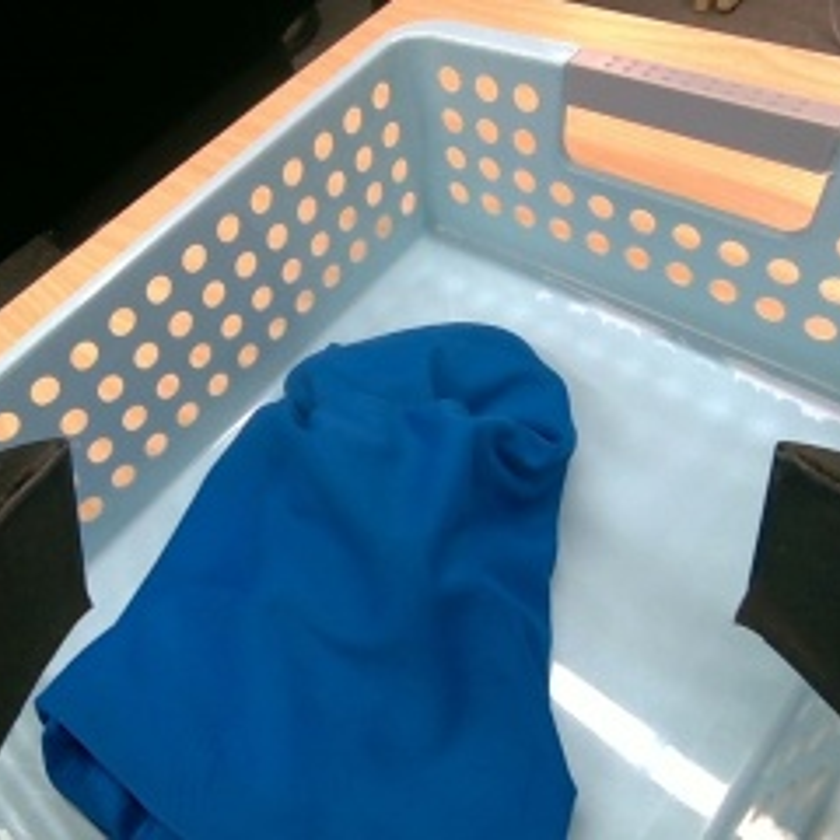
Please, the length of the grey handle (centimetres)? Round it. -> ~8 cm.
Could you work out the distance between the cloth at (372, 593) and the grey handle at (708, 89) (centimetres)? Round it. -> ~16 cm.
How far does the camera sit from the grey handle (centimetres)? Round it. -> ~20 cm.
